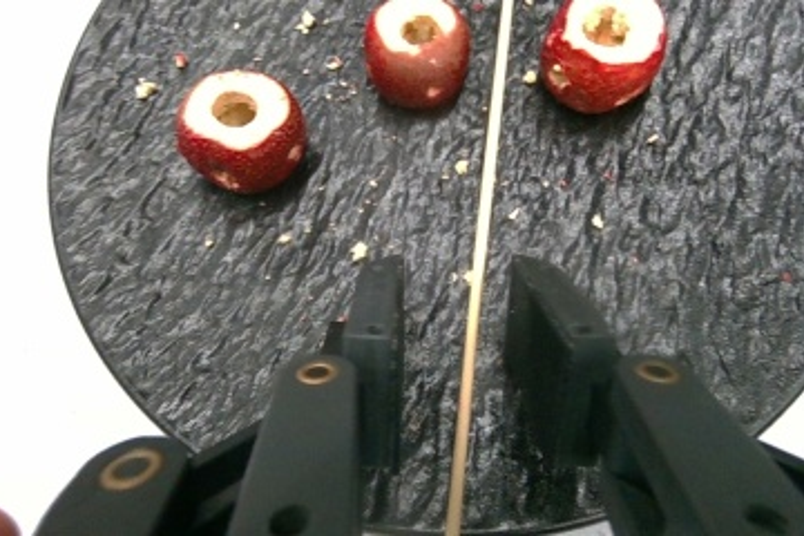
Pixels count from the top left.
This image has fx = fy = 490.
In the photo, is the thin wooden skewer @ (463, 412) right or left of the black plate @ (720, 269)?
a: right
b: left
b
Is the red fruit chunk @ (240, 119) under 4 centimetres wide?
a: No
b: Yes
b
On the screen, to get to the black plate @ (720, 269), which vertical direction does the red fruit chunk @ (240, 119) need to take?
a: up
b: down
b
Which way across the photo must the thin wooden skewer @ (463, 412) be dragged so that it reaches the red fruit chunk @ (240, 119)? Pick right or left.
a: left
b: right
a
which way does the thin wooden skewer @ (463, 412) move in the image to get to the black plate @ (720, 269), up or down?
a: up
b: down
a
